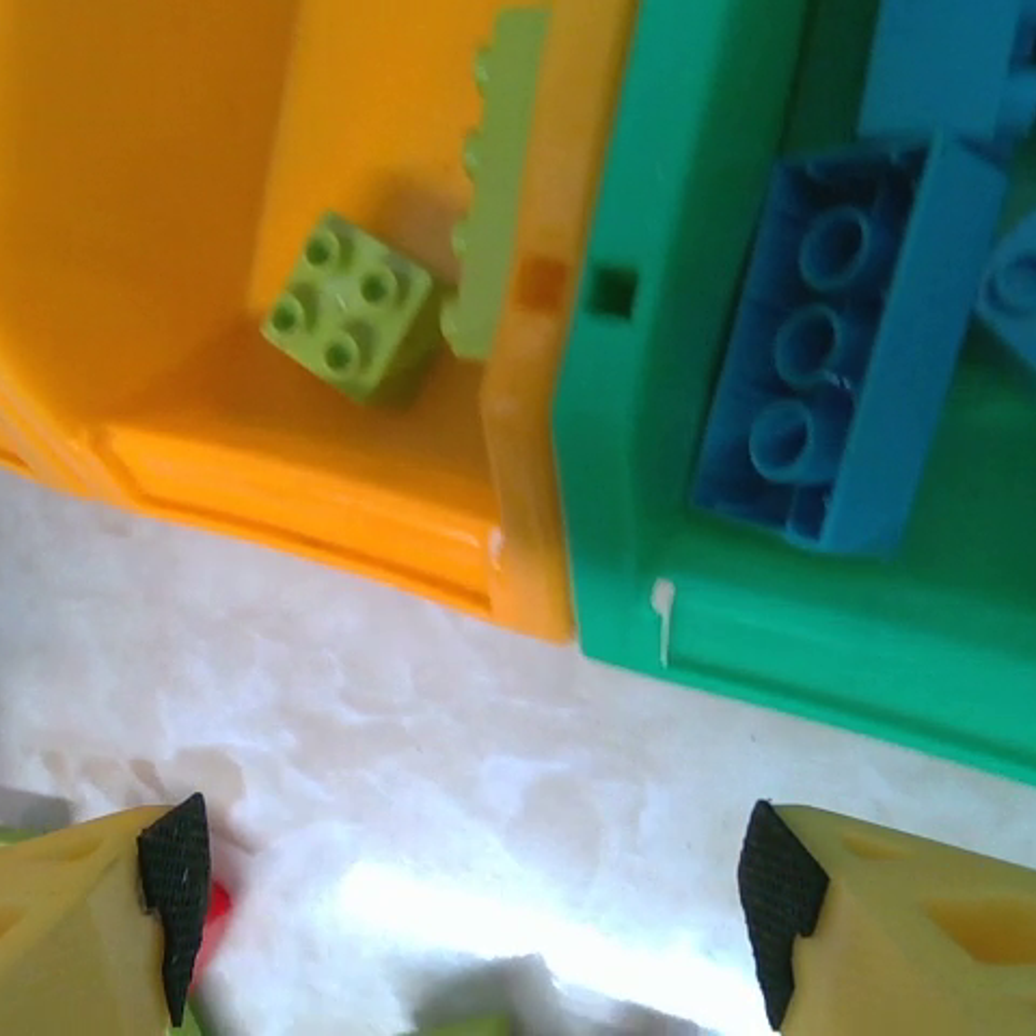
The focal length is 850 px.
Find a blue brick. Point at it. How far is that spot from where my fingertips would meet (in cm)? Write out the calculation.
Where the fingertips would meet: pixel (472, 848), depth: about 9.3 cm
Blue brick: pixel (870, 249), depth: about 13.2 cm
Forward = object depth - fingertip depth = 13.2 - 9.3 = 3.9 cm
Right of the fingertips: about 6.3 cm
Down from the fingertips: about -7.9 cm
Distance = sqrt(forward^2 + right^2 + down^2) = sqrt(3.9^2 + 6.3^2 + (-7.9)^2) = 10.8 cm
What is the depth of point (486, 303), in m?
0.156
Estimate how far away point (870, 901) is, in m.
0.068
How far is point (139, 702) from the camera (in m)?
0.241
